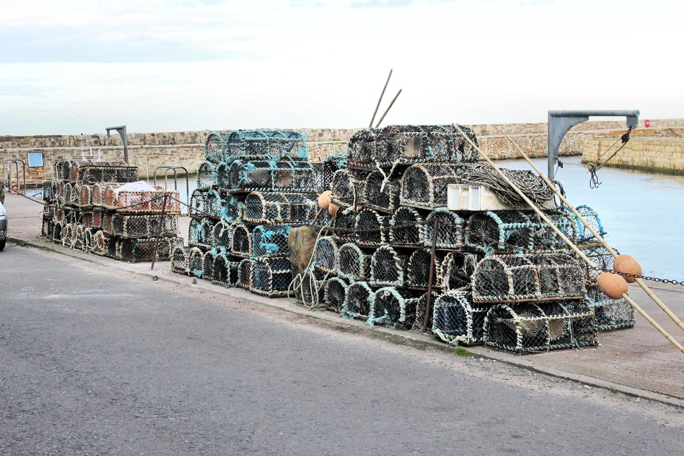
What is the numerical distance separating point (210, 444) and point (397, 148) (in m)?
5.33

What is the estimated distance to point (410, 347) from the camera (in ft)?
27.8

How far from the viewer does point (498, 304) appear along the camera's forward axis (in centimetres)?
806

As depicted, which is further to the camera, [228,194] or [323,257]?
[228,194]

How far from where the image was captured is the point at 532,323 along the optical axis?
8.14 meters

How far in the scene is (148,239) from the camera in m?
15.5

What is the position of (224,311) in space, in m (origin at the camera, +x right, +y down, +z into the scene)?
(-1.61, 1.15, 10.63)

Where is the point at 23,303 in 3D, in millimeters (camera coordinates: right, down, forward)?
(-4474, 1062, 10883)

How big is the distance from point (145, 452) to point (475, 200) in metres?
4.47

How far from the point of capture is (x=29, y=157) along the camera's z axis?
3903 centimetres

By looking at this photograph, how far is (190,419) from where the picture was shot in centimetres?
611

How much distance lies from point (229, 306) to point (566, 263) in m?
4.87

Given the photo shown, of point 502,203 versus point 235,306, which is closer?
point 502,203

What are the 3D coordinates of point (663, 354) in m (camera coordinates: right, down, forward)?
(3.34, 1.32, 8.05)

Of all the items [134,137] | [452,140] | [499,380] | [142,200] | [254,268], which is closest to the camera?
[499,380]

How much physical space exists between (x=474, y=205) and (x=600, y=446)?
11.1 ft

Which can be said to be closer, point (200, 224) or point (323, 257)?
point (323, 257)

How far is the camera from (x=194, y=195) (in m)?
13.8

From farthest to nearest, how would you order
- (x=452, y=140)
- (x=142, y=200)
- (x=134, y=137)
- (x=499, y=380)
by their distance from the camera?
(x=134, y=137), (x=142, y=200), (x=452, y=140), (x=499, y=380)

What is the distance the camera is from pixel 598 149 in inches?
1720

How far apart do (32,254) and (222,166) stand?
20.6 ft

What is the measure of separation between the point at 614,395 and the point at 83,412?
14.7 feet

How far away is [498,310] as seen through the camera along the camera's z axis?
8.09 m
